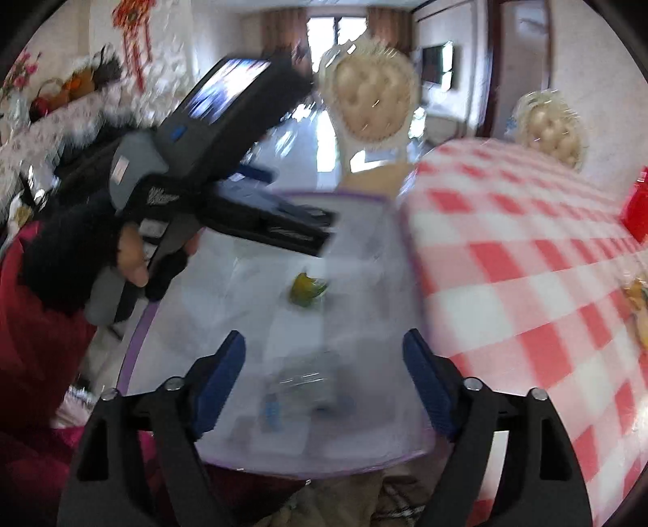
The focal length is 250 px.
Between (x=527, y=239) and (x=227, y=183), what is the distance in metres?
0.341

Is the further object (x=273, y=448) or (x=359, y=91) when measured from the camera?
(x=359, y=91)

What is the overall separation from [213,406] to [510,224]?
1.200 feet

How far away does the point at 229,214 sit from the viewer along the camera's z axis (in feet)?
0.397

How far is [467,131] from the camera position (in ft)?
7.501

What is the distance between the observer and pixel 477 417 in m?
0.055

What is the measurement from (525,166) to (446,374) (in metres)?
0.695

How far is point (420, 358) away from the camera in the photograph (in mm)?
95

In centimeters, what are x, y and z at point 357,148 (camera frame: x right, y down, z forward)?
(14.0, -52.9, 100.2)

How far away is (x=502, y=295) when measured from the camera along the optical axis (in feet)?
0.613

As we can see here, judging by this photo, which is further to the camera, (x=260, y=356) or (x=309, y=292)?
(x=309, y=292)

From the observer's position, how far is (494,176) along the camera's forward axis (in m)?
0.377

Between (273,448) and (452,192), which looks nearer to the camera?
(273,448)

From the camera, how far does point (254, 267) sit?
0.397 metres

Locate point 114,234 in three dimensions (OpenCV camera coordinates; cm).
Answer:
(-10.0, -1.6, 8.6)

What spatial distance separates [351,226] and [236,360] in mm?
295

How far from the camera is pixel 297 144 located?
284.0 cm

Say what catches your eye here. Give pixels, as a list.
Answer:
- bin (259,458)
